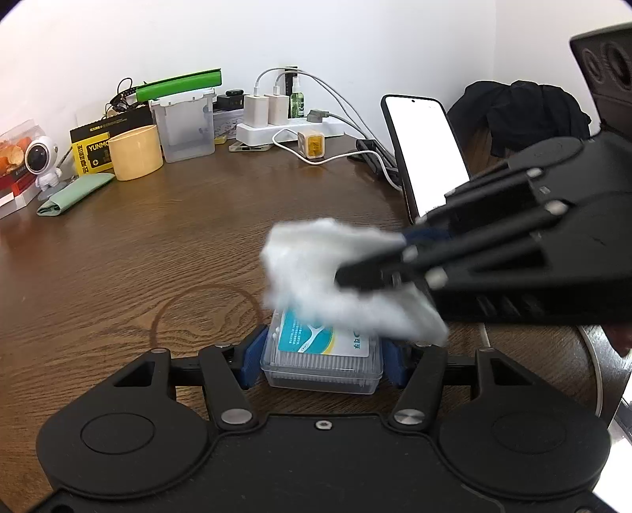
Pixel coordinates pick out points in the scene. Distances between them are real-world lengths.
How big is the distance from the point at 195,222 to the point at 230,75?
1.564 ft

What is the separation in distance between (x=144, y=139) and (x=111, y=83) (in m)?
0.264

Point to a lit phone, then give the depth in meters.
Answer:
[427,154], 0.254 meters

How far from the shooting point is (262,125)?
463mm

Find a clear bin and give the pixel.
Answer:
[186, 126]

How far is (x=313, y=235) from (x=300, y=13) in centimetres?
68.5

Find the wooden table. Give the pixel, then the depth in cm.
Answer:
(158, 245), 24.5 cm

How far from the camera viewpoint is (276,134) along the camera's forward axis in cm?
44.1

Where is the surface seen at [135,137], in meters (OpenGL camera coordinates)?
(-0.300, 0.195, -0.370)

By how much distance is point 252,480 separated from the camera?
39 mm

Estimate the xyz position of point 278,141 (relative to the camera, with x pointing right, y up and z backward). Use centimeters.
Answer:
(-8.0, 20.9, -48.9)

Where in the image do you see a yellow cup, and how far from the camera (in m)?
(136, 158), 0.389 m

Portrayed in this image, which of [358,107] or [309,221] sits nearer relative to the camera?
[309,221]

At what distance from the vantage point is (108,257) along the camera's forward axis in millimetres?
230

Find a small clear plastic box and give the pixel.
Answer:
[322, 365]

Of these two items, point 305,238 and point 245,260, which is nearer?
point 305,238

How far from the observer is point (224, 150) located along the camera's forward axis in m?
0.490

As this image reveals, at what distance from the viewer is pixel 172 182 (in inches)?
14.66

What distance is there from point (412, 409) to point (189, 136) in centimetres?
52.0

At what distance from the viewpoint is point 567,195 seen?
78 millimetres

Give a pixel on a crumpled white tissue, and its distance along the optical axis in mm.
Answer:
(316, 268), 143 mm

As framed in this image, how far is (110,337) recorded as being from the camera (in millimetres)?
157

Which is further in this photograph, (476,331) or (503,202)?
(476,331)
